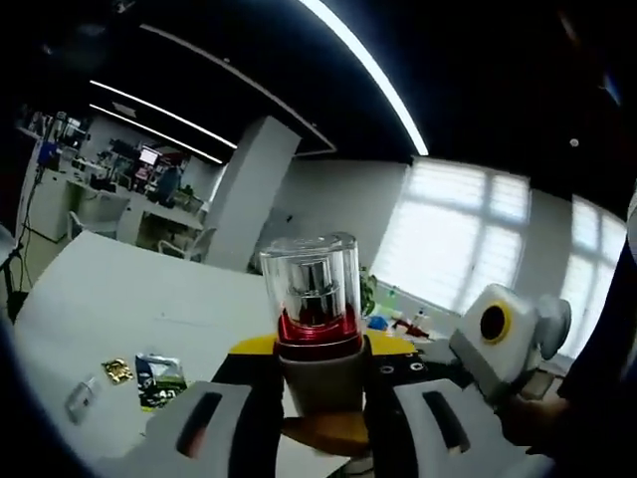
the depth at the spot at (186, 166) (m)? 4.80
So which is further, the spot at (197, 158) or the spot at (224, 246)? spot at (197, 158)
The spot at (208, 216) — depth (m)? 3.01
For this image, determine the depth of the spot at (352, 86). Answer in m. 2.03
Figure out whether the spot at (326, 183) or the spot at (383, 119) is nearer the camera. spot at (383, 119)
